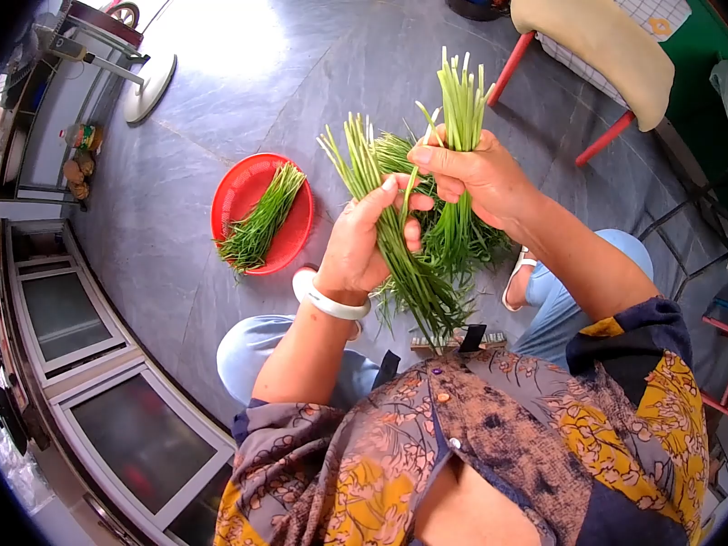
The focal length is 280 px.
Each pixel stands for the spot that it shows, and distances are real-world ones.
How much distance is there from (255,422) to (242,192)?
2.487ft

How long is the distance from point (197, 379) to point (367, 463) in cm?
99.2

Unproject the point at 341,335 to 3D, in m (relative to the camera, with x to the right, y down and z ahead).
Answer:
(-0.025, 0.068, 0.302)

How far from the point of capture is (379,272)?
0.30 meters

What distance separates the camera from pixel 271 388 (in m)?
0.28

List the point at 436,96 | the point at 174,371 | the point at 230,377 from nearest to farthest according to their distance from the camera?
the point at 230,377 < the point at 436,96 < the point at 174,371

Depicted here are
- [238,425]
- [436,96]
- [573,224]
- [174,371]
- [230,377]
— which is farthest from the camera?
[174,371]

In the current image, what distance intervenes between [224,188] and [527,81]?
993mm

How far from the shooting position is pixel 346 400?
368mm

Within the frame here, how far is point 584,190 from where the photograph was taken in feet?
1.98

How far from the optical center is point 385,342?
77.1 centimetres

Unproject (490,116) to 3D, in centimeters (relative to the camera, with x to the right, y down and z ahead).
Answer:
(35.4, -44.0, 63.8)

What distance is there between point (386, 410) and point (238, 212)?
80.5 cm

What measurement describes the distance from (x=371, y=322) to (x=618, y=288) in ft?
2.11

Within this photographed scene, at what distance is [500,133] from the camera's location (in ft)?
2.09

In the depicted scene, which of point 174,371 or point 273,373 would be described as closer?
point 273,373

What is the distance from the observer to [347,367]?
0.41 m

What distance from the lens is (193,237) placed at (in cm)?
87.1

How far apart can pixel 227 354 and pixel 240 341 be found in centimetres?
3.1

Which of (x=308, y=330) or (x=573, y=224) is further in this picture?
(x=308, y=330)

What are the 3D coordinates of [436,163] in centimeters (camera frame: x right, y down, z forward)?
(6.2, -9.4, 22.3)

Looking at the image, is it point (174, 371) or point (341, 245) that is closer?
point (341, 245)

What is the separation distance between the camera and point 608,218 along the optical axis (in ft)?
1.95
